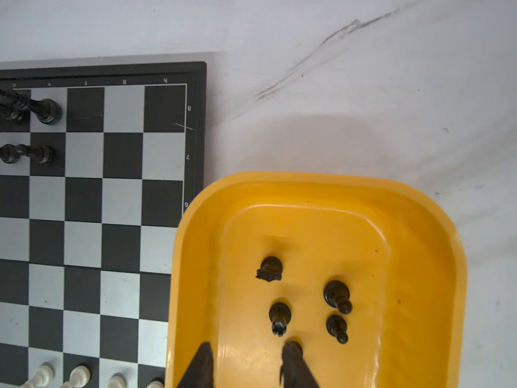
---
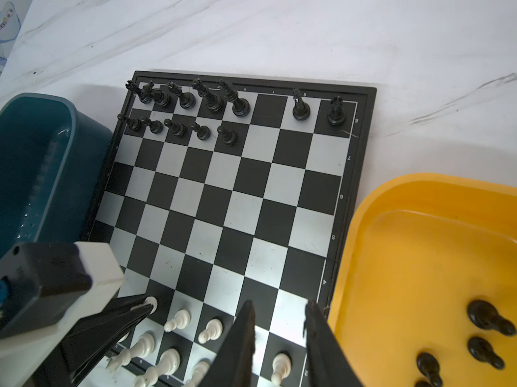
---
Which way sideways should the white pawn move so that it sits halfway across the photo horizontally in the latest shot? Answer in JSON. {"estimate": "right"}
